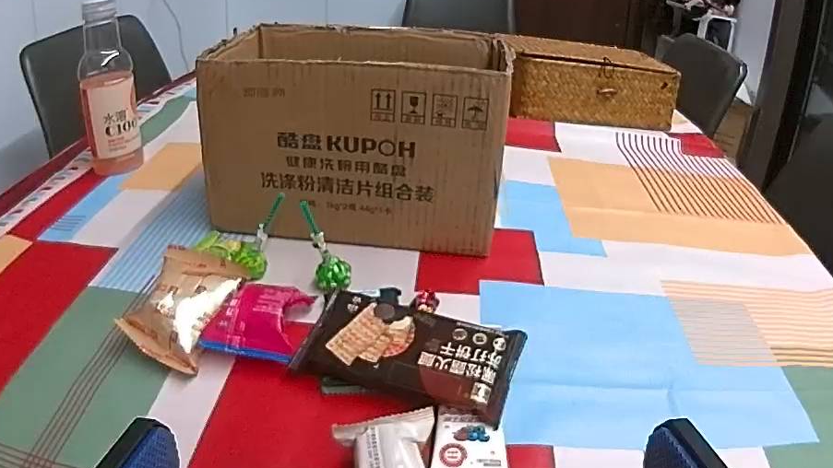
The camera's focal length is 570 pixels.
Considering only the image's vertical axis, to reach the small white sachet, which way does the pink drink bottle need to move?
down

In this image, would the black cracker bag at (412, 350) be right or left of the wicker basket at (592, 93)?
left

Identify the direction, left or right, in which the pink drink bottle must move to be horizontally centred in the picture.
right

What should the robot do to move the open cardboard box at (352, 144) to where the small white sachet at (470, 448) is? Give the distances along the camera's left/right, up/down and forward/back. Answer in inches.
right by 2.8 inches, down by 6.9 inches, back by 4.9 inches

